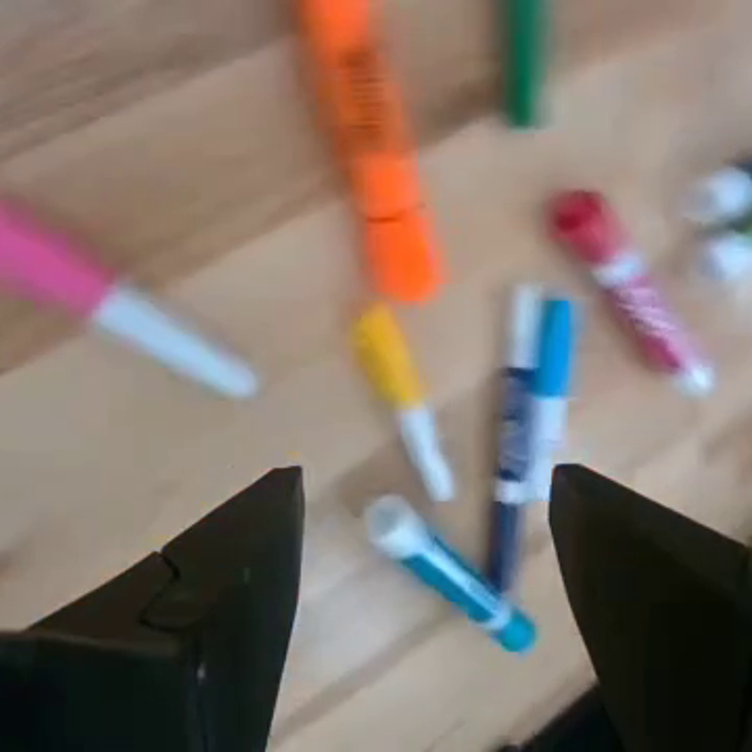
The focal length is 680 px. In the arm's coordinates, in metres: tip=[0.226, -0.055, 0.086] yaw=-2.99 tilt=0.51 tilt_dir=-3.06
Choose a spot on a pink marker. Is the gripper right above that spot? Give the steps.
Pink marker: at (86, 293)
Spot straight below the gripper: (231, 331)
Error right in the image ≈ -0.038 m
Error up in the image ≈ 0.019 m
Image right, in the arm's axes = (cos(yaw), sin(yaw)) = (cos(-2.99), sin(-2.99)) = (-0.989, -0.151)
Image up, in the arm's axes = (-sin(yaw), cos(yaw)) = (0.151, -0.989)
Move = error right · image right + error up · image up = -0.038 · (-0.989, -0.151) + 0.019 · (0.151, -0.989) = (0.040, -0.013) m
Target = tip + move = (0.226, -0.055) + (0.040, -0.013) = (0.266, -0.068) m
Distance to move = √(0.040² + (-0.013)²) = 0.042 m
Lined up (within 0.02 m)? 0.042 ≥ 0.02, so no
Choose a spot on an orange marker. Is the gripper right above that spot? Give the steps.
Orange marker: at (368, 145)
Spot straight below the gripper: (231, 331)
Error right in the image ≈ 0.037 m
Error up in the image ≈ 0.050 m
Image right, in the arm's axes = (cos(yaw), sin(yaw)) = (cos(-2.99), sin(-2.99)) = (-0.989, -0.151)
Image up, in the arm's axes = (-sin(yaw), cos(yaw)) = (0.151, -0.989)
Move = error right · image right + error up · image up = 0.037 · (-0.989, -0.151) + 0.050 · (0.151, -0.989) = (-0.029, -0.055) m
Target = tip + move = (0.226, -0.055) + (-0.029, -0.055) = (0.197, -0.110) m
Distance to move = √((-0.029)² + (-0.055)²) = 0.062 m
Lined up (within 0.02 m)? 0.062 ≥ 0.02, so no
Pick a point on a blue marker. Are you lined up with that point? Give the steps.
Blue marker: at (454, 575)
Spot straight below the gripper: (231, 331)
Error right in the image ≈ 0.075 m
Error up in the image ≈ -0.107 m
Image right, in the arm's axes = (cos(yaw), sin(yaw)) = (cos(-2.99), sin(-2.99)) = (-0.989, -0.151)
Image up, in the arm's axes = (-sin(yaw), cos(yaw)) = (0.151, -0.989)
Move = error right · image right + error up · image up = 0.075 · (-0.989, -0.151) + (-0.107) · (0.151, -0.989) = (-0.090, 0.094) m
Target = tip + move = (0.226, -0.055) + (-0.090, 0.094) = (0.136, 0.039) m
Distance to move = √((-0.090)² + 0.094²) = 0.130 m
Lined up (within 0.02 m)? 0.130 ≥ 0.02, so no
